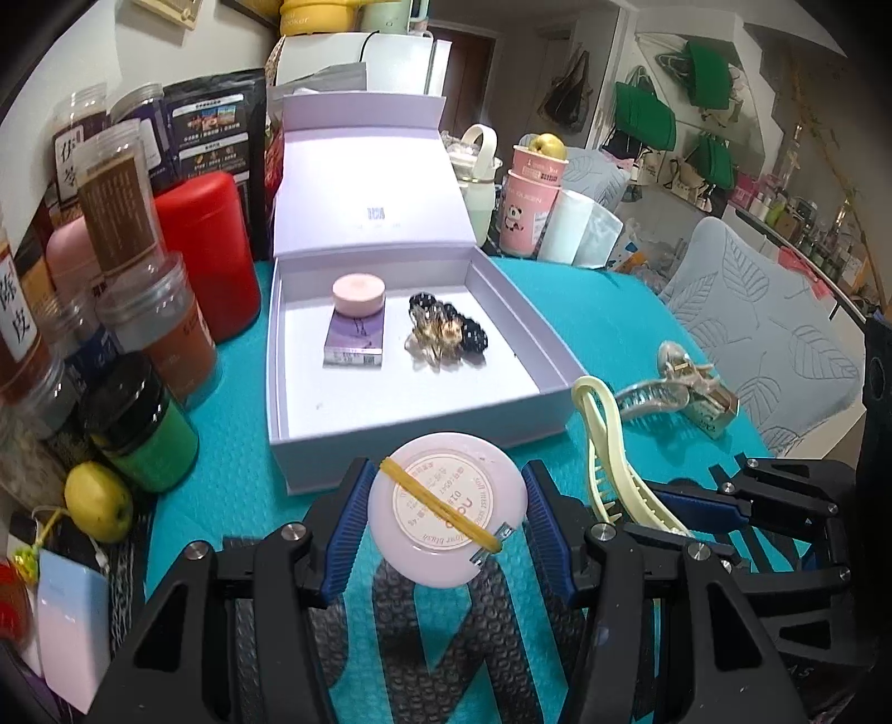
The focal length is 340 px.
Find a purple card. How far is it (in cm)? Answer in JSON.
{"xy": [354, 340], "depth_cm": 28.3}
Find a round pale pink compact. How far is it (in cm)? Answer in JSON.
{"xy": [357, 295], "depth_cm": 29.5}
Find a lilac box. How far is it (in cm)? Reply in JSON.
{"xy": [329, 416], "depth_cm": 24.5}
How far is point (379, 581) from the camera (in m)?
0.171
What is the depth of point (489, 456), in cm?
11.6
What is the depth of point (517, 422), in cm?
23.3
